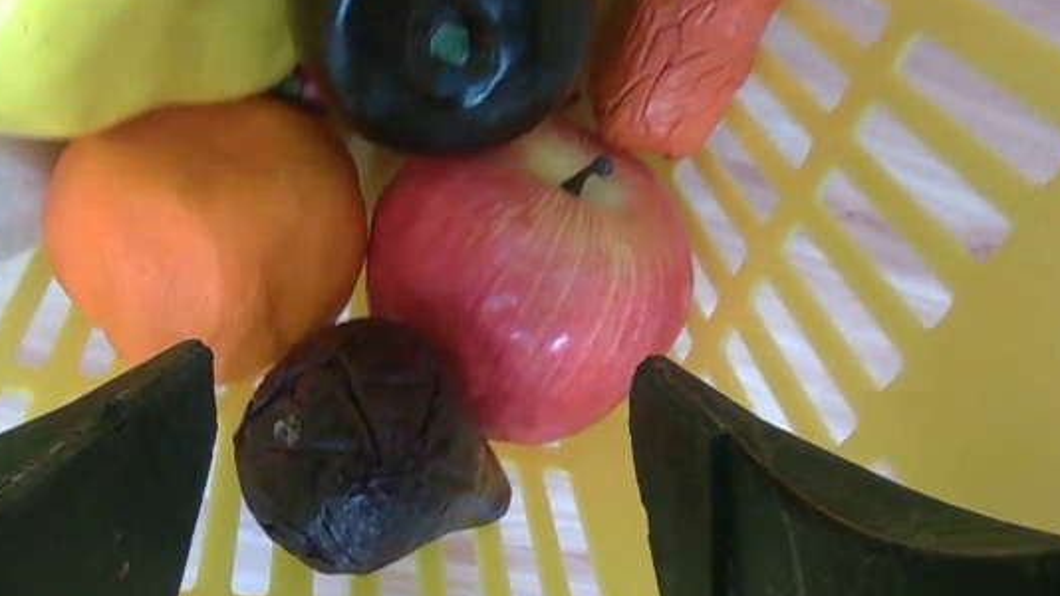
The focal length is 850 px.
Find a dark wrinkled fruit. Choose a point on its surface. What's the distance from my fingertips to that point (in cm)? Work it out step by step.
Where the fingertips would meet: at (420, 363), depth: about 14.9 cm
Dark wrinkled fruit: at (366, 446), depth: about 15.5 cm
Forward = object depth - fingertip depth = 15.5 - 14.9 = 0.6 cm
Right of the fingertips: about -1.0 cm
Down from the fingertips: about 1.6 cm
Distance = sqrt(forward^2 + right^2 + down^2) = sqrt(0.6^2 + (-1.0)^2 + 1.6^2) = 2.0 cm
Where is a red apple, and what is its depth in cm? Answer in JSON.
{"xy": [534, 275], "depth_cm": 17.7}
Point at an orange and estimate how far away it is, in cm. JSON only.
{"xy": [201, 229], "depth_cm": 16.8}
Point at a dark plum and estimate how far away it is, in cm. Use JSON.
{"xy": [445, 2], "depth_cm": 15.7}
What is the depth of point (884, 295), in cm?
15.6
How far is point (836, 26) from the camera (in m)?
0.18
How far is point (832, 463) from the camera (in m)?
0.09
